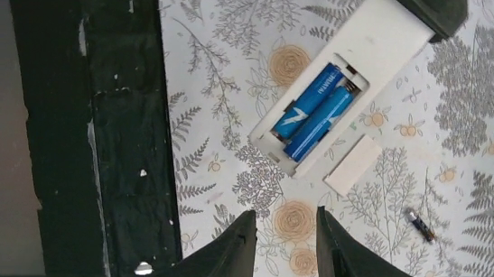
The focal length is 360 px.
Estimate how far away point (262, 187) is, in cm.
33.8
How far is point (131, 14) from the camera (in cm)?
31.6
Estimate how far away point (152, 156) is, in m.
0.33
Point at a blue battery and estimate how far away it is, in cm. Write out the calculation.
Position in the image: (320, 88)
Edges: (279, 135), (338, 68)
Size in the image = sqrt((338 - 279)**2 + (135 - 68)**2) = 89 px
Physical size ~ 4.3 cm
Depth = focal length * physical size / size in the image = 360 * 4.3 / 89 = 17.4 cm
